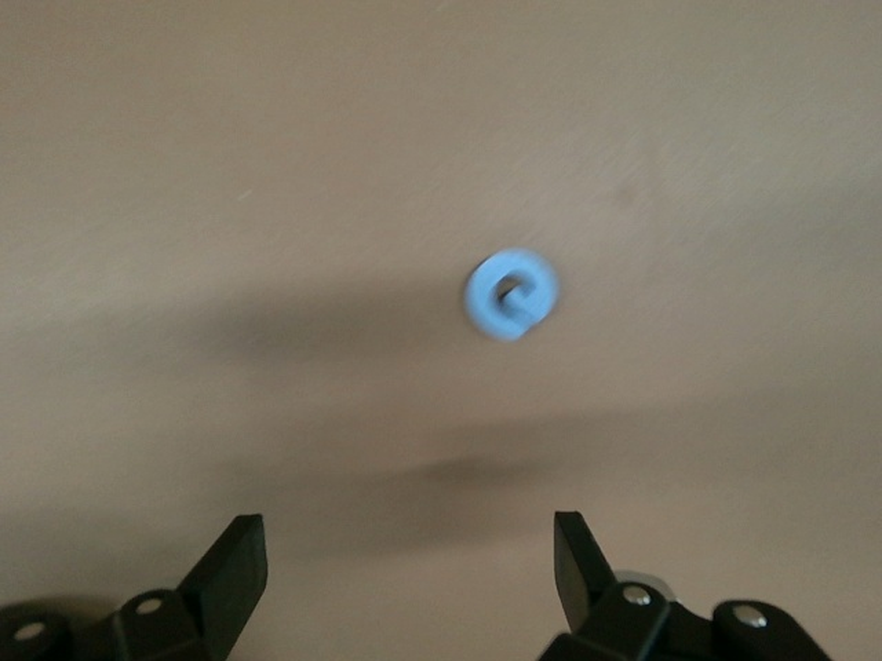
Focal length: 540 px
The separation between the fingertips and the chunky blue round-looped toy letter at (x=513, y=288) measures 97 mm.
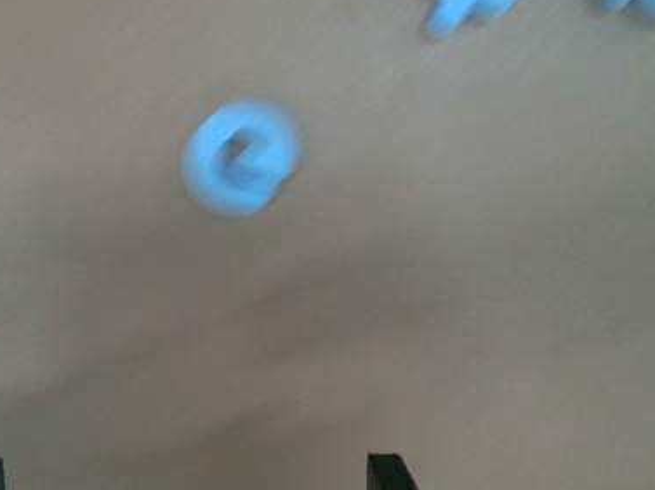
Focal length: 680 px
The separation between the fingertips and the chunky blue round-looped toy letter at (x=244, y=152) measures 100 mm.
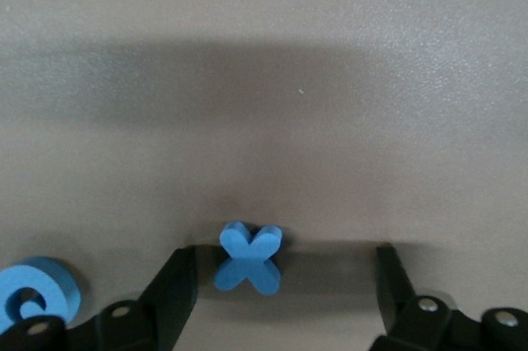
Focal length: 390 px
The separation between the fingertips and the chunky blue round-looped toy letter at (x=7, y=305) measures 106 mm.
